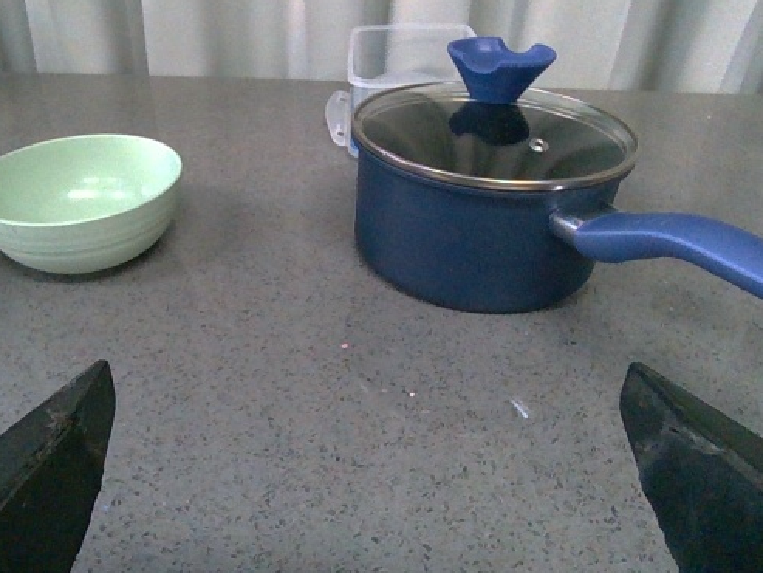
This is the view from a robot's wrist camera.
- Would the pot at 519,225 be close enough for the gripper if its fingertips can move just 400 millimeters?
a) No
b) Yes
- b) Yes
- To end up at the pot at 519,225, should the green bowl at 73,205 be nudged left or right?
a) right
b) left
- a) right
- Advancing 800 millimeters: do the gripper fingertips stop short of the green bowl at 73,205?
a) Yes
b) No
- b) No
